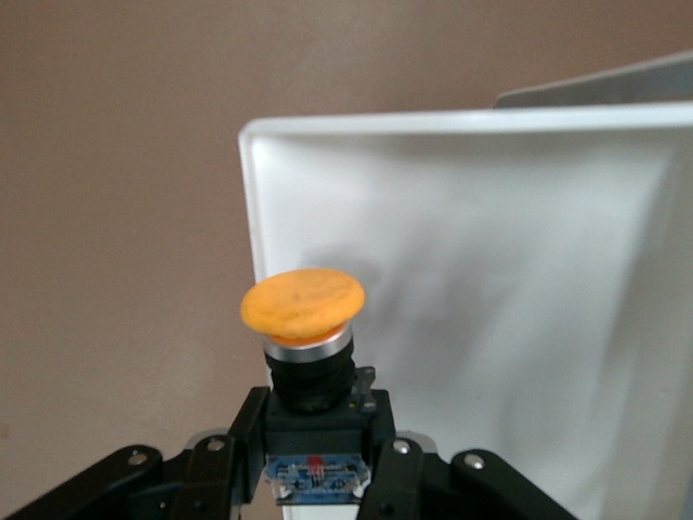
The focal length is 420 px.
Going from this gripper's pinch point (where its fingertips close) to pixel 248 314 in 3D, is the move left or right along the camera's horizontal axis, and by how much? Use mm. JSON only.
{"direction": "left", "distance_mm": 20}

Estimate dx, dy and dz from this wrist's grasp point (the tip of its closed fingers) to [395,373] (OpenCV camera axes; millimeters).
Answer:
(32, -10, 24)

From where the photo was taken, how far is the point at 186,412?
18.64 inches

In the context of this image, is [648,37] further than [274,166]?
Yes

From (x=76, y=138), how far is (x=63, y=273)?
13.8 cm

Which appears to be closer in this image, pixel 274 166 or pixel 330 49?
pixel 274 166

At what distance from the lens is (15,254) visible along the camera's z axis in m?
0.41

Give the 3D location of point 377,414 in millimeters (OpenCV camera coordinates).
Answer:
(9, 50, 136)

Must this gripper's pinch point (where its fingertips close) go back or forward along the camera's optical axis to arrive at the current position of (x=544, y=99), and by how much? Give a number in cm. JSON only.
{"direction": "forward", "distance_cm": 10.1}

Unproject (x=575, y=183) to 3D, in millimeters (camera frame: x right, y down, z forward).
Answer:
(81, -28, 148)

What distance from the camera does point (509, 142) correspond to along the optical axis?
14.4 cm

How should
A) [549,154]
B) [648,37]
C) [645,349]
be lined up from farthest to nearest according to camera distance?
[648,37]
[645,349]
[549,154]

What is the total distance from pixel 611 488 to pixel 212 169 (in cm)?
36.2

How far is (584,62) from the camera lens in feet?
1.12

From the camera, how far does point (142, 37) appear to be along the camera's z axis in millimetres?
345

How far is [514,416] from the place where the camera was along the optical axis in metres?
0.19

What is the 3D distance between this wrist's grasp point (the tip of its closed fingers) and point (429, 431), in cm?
6.3

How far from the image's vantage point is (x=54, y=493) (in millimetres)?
98

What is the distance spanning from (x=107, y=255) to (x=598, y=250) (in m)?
0.42

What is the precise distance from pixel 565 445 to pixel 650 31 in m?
0.34

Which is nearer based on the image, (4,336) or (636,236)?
(636,236)

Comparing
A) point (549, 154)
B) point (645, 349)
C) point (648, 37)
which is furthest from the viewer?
point (648, 37)

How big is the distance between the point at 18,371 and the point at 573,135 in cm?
57.2

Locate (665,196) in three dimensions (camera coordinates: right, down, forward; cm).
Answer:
(11.2, -2.3, 14.7)

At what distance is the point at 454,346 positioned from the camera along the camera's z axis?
0.582ft

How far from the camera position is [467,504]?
10.2 centimetres
